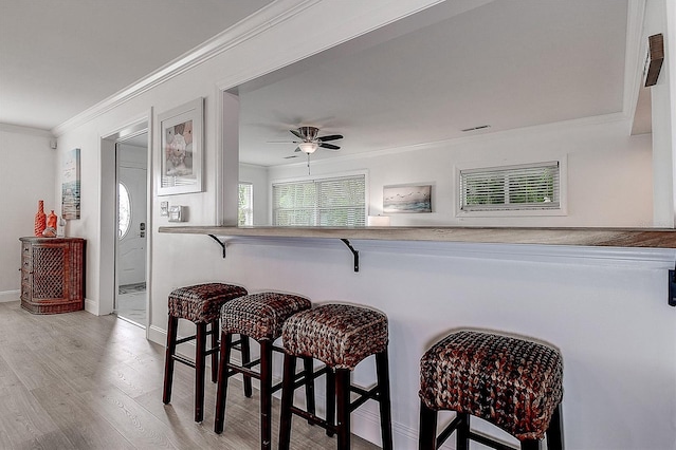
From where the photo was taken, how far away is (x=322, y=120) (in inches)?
178

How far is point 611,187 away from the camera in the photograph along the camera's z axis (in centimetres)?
419

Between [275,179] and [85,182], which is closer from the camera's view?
[85,182]

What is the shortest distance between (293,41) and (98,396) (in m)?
2.43

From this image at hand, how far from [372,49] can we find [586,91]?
7.38ft

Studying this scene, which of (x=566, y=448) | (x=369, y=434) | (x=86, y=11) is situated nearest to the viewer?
(x=566, y=448)

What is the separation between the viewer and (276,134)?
5.25 meters

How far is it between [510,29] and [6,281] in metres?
6.37

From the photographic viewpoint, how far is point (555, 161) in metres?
4.59

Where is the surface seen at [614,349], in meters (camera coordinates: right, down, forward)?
(0.92, 0.42, 1.23)

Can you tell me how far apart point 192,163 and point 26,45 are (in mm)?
1423

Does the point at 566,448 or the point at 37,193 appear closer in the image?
the point at 566,448

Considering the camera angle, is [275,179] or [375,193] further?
[275,179]

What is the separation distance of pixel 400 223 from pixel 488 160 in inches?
65.7

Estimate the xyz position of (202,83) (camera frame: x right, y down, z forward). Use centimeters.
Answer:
(-102, -106, 275)

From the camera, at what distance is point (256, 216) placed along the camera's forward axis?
805 centimetres

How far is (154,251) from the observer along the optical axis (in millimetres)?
3238

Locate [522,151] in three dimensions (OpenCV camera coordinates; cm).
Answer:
(242, -97, 483)

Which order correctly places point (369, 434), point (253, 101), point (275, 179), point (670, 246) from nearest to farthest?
point (670, 246) → point (369, 434) → point (253, 101) → point (275, 179)

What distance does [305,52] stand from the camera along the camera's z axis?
6.68 feet

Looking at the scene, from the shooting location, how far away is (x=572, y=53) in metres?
2.68

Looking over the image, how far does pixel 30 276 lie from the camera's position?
14.1 feet

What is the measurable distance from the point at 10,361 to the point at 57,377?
614 millimetres
